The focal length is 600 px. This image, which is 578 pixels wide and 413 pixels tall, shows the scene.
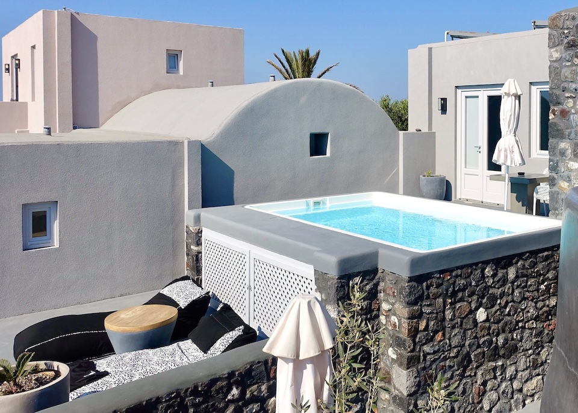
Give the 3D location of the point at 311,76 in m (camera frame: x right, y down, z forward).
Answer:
(1.12, -6.45, 29.92)

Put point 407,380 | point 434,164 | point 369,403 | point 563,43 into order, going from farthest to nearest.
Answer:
1. point 434,164
2. point 563,43
3. point 407,380
4. point 369,403

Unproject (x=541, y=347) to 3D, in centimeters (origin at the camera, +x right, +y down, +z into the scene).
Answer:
(313, 174, 746)

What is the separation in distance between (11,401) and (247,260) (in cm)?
376

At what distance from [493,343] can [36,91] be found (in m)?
13.3

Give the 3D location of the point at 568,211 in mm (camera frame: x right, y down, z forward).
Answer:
(913, 17, 1969)

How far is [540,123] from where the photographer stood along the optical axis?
47.2ft

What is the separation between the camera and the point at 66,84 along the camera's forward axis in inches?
592

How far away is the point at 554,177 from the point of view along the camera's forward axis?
9242 millimetres

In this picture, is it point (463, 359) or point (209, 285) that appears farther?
point (209, 285)

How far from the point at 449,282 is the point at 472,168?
10.3 metres

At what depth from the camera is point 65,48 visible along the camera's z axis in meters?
15.0

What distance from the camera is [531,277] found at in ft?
24.0

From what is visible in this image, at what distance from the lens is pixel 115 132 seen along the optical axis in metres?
13.5

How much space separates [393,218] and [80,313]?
552 centimetres

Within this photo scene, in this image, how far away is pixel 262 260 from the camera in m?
7.84

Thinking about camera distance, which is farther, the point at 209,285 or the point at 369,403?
the point at 209,285

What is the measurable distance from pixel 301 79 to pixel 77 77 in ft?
20.6

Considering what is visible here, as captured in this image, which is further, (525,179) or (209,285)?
(525,179)

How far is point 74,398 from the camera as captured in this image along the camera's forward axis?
234 inches

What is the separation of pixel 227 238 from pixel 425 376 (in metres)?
3.64

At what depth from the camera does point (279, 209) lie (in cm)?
1065

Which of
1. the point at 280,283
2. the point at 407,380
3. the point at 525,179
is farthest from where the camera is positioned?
the point at 525,179
